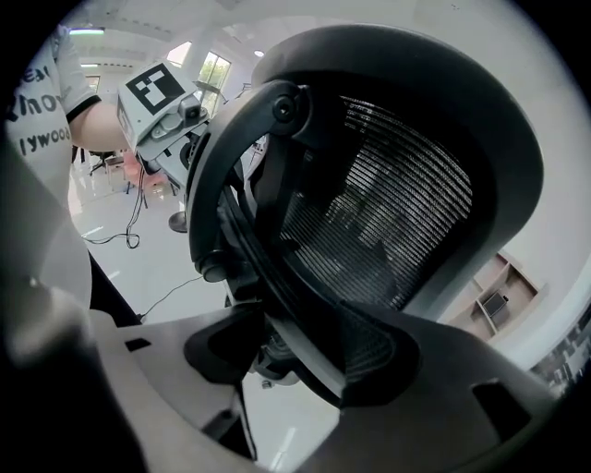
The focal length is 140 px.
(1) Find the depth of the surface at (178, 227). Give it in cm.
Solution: About 126 centimetres.
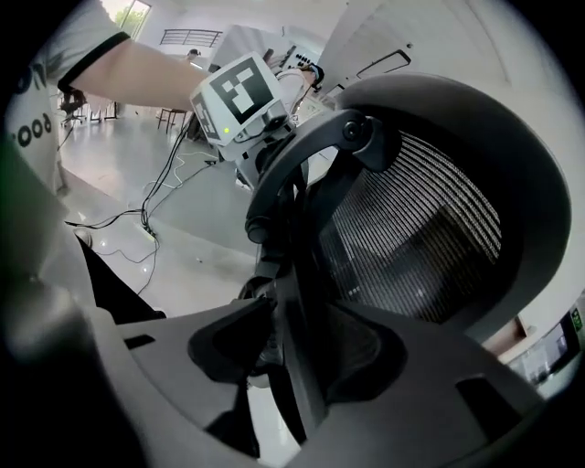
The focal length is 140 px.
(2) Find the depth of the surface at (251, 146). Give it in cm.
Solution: About 16 centimetres.
